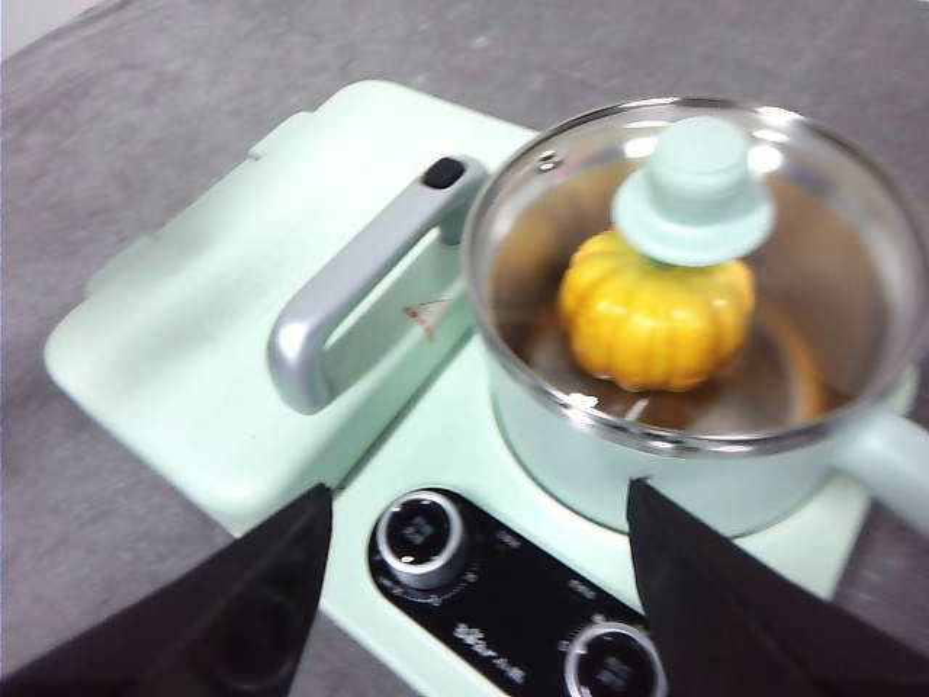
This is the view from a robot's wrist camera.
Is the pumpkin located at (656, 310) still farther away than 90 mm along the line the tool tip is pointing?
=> yes
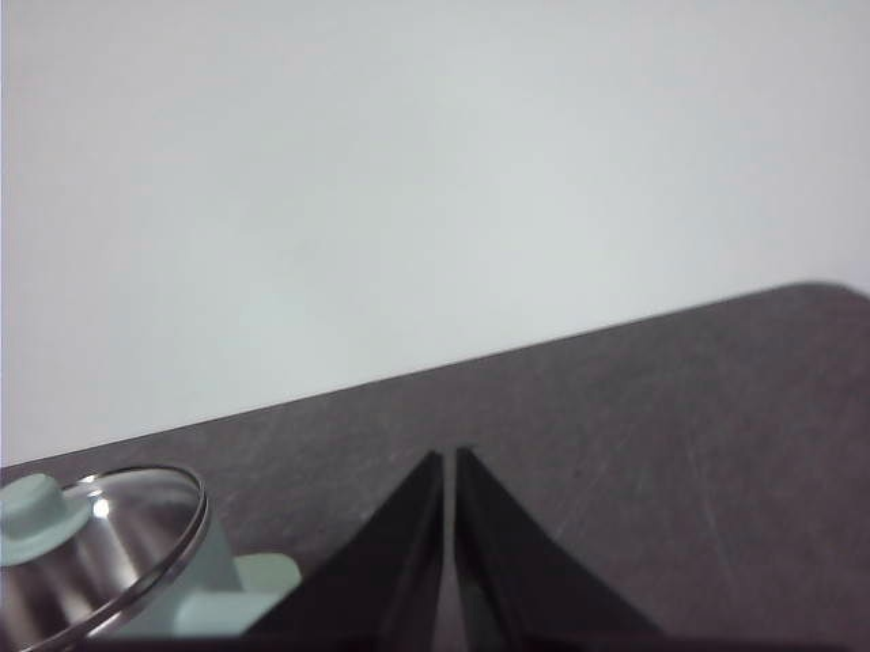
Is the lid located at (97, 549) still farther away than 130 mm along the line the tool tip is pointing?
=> yes
